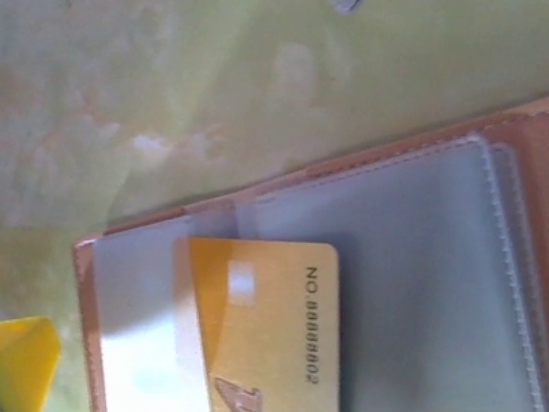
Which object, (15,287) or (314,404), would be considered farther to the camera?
(15,287)

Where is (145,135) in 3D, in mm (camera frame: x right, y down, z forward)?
(-41, -22, 169)

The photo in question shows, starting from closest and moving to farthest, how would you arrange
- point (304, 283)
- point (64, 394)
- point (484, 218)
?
point (484, 218), point (304, 283), point (64, 394)

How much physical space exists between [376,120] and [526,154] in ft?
0.107

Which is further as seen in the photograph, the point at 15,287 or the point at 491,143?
the point at 15,287

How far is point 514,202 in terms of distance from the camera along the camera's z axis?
0.320 ft

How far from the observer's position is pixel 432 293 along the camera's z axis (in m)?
0.106

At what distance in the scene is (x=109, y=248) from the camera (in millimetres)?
179

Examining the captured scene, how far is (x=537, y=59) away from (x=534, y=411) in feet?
0.210

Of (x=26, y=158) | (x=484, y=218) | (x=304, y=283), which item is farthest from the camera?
(x=26, y=158)

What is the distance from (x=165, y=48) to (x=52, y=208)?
0.082 m

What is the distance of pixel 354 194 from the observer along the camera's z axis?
11.9 centimetres

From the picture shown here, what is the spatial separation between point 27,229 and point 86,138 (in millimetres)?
55

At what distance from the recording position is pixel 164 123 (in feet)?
0.537

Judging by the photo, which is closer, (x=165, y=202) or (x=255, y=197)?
(x=255, y=197)

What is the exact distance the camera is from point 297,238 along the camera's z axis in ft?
0.423

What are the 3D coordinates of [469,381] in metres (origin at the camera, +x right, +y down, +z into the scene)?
(0.038, 0.034, 0.101)

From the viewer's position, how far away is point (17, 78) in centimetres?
22.5

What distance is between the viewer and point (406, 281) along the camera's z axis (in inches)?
4.33

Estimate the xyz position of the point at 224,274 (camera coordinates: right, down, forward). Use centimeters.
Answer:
(-1.3, 1.8, 14.1)

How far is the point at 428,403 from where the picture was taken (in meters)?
0.106

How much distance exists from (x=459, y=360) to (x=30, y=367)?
12.9 cm

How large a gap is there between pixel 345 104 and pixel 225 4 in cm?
5.0
